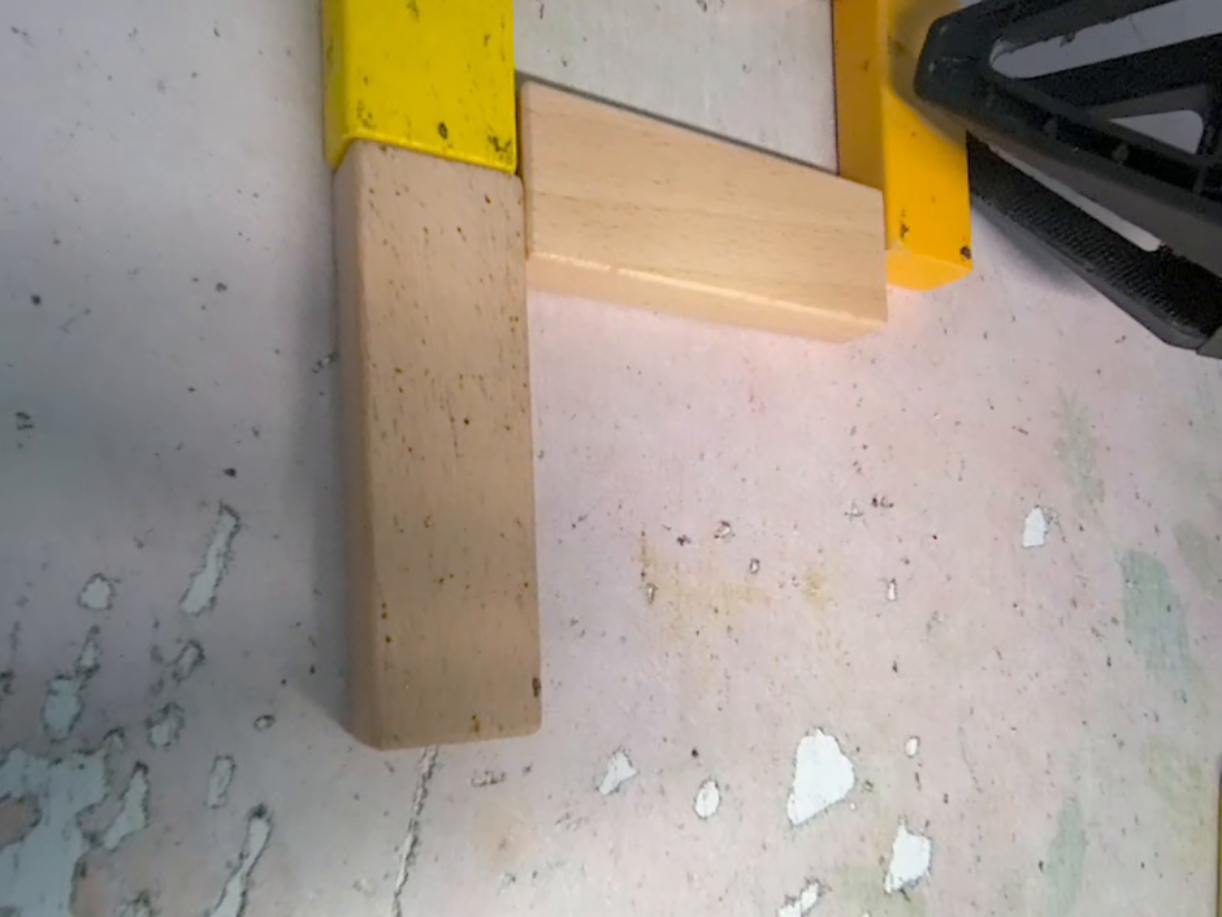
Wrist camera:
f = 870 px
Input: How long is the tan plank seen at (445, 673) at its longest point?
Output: I'd put the tan plank seen at (445, 673) at 3 inches.
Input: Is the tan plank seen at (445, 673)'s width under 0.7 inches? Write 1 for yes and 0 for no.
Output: 0
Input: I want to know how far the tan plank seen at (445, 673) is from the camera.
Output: 5 inches.
